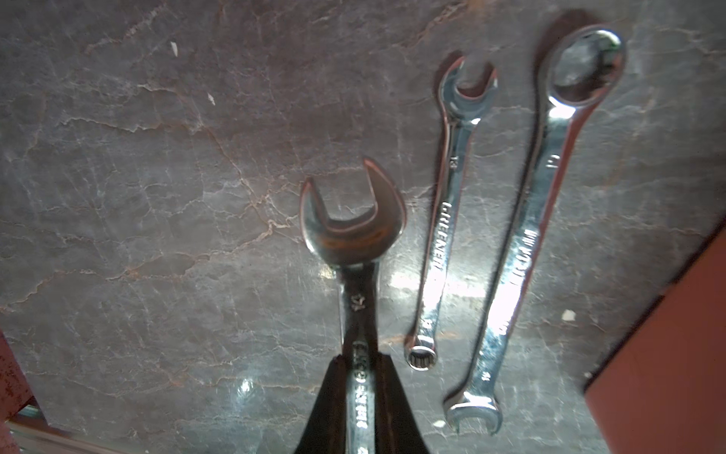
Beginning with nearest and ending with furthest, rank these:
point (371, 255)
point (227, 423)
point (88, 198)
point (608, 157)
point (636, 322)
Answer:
1. point (371, 255)
2. point (608, 157)
3. point (636, 322)
4. point (88, 198)
5. point (227, 423)

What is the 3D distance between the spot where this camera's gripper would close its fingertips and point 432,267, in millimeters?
75

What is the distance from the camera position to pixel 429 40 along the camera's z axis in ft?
0.38

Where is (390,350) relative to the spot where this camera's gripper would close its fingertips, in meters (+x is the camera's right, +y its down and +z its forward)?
(0.020, 0.031, 0.080)

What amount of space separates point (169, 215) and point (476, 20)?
0.20m

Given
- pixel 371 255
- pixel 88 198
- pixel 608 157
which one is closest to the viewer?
pixel 371 255

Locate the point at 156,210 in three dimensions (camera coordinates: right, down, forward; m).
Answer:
(-0.136, -0.009, 0.170)

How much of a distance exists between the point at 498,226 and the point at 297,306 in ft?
0.44

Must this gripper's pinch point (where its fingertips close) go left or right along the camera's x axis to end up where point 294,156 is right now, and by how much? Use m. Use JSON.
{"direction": "left", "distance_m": 0.037}

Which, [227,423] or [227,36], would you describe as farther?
[227,423]

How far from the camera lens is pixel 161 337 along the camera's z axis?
0.680 ft

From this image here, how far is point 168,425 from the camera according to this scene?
0.24m

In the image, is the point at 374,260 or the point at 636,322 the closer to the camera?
the point at 374,260

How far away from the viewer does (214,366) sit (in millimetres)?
208

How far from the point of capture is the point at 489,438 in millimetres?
186

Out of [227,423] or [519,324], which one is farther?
[227,423]

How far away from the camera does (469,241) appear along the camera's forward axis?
5.64 inches

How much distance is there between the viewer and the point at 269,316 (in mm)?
182

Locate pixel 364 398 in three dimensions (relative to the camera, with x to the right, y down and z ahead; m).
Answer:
(0.001, 0.058, 0.091)

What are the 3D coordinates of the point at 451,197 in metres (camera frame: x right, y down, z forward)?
(0.049, -0.014, 0.137)

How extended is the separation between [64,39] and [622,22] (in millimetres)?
279

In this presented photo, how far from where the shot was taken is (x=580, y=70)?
4.28 inches

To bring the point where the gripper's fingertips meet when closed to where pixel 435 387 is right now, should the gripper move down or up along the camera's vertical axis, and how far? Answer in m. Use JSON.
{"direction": "down", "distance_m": 0.057}

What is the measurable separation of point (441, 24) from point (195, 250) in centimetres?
19.0

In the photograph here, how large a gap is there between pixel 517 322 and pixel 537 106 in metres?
0.11

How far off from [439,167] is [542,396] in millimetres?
159

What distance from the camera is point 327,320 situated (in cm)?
17.6
